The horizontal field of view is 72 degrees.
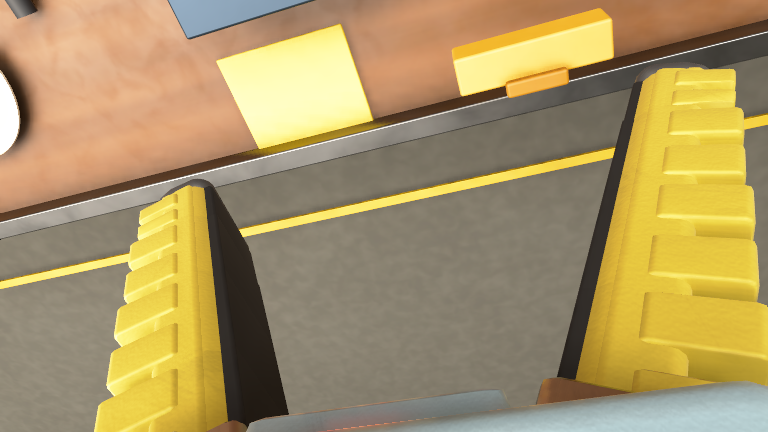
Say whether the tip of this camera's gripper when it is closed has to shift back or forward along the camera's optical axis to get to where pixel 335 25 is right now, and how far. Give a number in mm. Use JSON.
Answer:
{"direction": "forward", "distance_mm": 269}

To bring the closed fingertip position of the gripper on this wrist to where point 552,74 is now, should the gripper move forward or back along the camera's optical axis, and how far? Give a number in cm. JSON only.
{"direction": "forward", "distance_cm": 16.5}

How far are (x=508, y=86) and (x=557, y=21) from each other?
0.048m

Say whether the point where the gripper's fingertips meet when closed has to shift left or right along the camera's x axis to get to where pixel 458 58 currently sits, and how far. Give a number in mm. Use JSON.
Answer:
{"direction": "right", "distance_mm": 35}

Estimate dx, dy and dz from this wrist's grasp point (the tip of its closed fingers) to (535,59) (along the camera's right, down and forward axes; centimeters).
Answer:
(8.0, -8.0, 16.6)

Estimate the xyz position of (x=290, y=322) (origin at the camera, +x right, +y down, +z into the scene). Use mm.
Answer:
(-333, 379, 1869)

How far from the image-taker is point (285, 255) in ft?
5.526

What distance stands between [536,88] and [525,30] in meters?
0.036

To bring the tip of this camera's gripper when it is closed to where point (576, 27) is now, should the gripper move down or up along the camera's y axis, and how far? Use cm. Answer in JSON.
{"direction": "up", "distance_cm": 9.5}

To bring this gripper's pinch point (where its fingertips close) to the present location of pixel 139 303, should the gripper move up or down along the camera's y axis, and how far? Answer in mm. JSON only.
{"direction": "down", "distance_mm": 28}

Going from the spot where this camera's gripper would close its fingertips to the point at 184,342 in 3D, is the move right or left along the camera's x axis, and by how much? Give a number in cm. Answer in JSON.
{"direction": "left", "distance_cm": 4.2}

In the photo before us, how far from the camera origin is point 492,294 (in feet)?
5.685

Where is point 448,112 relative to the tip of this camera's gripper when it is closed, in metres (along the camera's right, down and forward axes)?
(0.044, -0.073, 0.288)

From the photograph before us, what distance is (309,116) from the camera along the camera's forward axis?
1.493ft

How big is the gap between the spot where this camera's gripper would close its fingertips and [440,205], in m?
1.405

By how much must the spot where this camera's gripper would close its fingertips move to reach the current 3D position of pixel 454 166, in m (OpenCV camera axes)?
(0.187, -0.126, 1.316)

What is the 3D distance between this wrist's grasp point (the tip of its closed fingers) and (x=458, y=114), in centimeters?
30.1

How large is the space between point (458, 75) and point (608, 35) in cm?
8.6

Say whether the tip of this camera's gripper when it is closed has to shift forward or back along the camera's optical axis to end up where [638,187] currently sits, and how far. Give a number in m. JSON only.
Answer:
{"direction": "back", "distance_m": 0.054}

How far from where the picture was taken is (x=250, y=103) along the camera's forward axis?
451 millimetres
